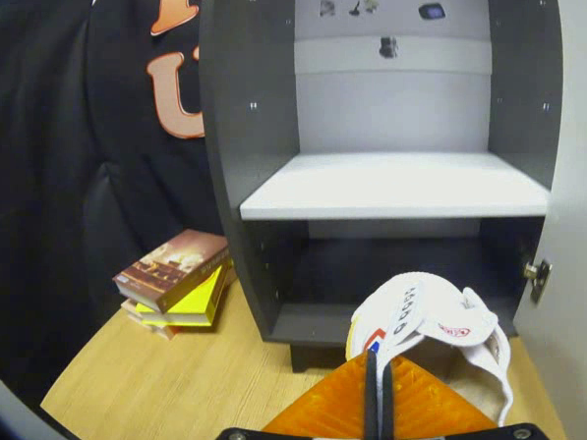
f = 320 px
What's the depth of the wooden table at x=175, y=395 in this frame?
43.3 cm

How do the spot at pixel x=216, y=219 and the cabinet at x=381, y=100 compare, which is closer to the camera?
the cabinet at x=381, y=100

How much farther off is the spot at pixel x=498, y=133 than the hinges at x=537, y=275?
15.3 cm

